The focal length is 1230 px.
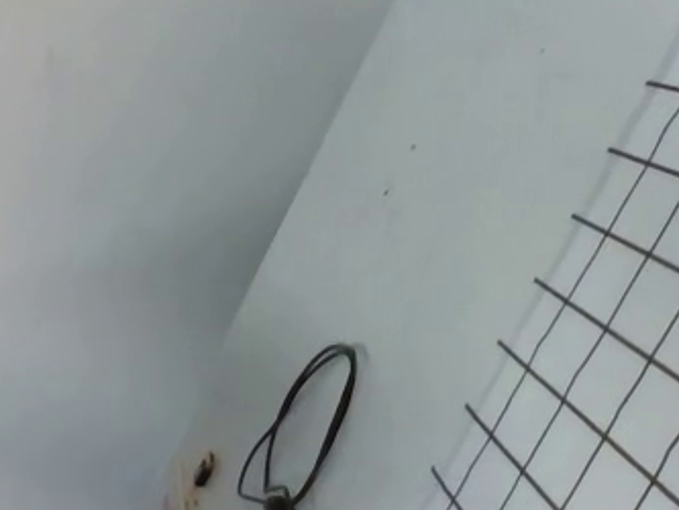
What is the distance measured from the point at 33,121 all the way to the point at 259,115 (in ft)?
0.761

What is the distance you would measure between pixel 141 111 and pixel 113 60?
0.059 m

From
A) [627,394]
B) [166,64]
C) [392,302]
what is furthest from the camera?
[166,64]

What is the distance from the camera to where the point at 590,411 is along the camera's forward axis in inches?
22.27

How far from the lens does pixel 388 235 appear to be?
934mm

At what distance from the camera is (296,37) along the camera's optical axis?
4.270ft

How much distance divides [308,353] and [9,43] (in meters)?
0.514

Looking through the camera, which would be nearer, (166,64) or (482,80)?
(482,80)

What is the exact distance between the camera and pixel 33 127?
4.309ft

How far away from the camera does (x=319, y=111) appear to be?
1.337 m

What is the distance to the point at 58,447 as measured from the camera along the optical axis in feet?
4.806

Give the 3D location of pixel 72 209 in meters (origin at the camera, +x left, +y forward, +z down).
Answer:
(0.286, 1.351, -0.048)

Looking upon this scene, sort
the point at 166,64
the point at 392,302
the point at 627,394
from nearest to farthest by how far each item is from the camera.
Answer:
the point at 627,394, the point at 392,302, the point at 166,64

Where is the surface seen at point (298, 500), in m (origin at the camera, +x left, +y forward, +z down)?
(0.029, 0.855, 0.171)

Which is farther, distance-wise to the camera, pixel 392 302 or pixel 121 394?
pixel 121 394

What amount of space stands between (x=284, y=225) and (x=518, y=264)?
1.795ft

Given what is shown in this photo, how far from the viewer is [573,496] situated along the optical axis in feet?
1.789

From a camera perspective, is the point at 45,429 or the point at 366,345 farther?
the point at 45,429

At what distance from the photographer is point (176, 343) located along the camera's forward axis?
1.433 m

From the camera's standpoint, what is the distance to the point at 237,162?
1.353 meters

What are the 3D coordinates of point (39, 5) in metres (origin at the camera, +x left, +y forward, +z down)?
(0.297, 1.272, -0.247)

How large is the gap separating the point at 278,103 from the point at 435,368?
63.8 cm

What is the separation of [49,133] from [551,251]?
2.544 ft
